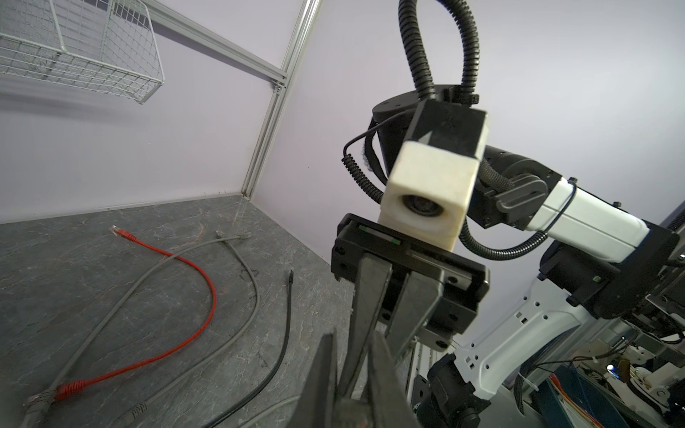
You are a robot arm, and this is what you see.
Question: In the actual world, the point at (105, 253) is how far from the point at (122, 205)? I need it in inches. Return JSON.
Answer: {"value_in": 6.5}

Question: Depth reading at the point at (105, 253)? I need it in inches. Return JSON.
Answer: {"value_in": 17.1}

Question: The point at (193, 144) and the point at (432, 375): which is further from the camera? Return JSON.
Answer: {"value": "point at (193, 144)"}

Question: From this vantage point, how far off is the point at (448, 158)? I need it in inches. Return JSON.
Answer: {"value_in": 3.6}

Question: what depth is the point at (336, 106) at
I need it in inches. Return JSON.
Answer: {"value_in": 29.6}

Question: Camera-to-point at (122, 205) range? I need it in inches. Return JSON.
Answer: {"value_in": 21.8}

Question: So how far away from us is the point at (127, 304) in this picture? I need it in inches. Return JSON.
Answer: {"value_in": 15.1}

